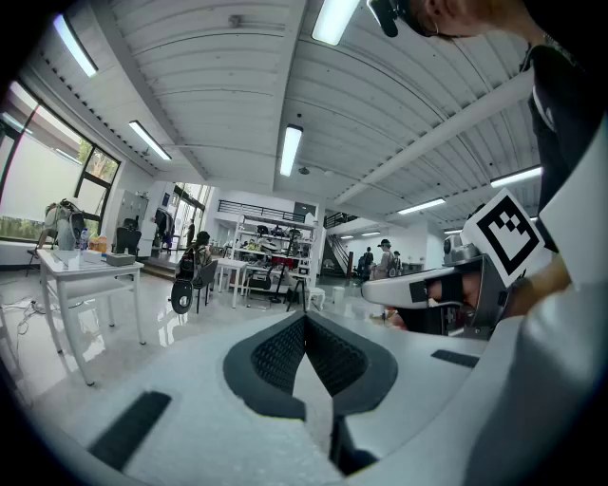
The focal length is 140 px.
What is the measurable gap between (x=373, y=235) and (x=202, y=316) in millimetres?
5649

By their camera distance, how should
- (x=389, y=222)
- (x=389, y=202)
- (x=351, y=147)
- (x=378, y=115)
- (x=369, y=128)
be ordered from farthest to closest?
(x=389, y=222), (x=389, y=202), (x=351, y=147), (x=369, y=128), (x=378, y=115)

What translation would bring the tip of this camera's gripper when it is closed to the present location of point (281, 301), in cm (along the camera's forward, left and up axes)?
(298.8, 51.0, -133.5)

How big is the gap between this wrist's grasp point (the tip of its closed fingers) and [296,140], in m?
2.044

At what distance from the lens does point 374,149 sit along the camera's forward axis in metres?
2.000

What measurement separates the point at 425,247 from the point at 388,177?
3.276 meters

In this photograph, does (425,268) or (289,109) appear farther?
(425,268)

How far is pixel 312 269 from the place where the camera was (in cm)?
394.4

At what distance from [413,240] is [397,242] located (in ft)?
2.286

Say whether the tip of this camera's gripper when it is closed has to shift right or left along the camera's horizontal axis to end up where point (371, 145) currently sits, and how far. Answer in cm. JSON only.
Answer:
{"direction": "right", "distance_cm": 108.0}

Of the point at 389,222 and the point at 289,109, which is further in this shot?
the point at 389,222

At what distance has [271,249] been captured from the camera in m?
3.458

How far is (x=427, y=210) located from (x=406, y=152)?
285.7cm

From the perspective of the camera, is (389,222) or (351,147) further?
(389,222)

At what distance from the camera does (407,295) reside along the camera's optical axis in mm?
113

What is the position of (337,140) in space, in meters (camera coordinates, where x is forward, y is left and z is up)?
(1.998, -0.542, 1.594)

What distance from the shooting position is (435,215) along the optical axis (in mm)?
3781

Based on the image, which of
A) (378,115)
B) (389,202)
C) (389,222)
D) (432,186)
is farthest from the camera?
(389,222)

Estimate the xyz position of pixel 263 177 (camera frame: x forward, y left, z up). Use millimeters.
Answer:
(3490, 1043, 1654)

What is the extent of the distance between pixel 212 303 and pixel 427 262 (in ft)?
20.569

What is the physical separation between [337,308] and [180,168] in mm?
5670

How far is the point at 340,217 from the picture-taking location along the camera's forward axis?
5.917m

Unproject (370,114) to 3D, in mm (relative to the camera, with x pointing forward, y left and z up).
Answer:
(1387, -860, 1619)

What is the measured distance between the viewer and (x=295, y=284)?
2613mm

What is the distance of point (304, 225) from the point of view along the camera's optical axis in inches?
140.04

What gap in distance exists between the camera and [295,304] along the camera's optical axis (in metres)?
3.043

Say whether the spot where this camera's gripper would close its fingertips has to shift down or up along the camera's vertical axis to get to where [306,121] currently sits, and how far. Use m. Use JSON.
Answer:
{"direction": "up", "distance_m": 1.750}
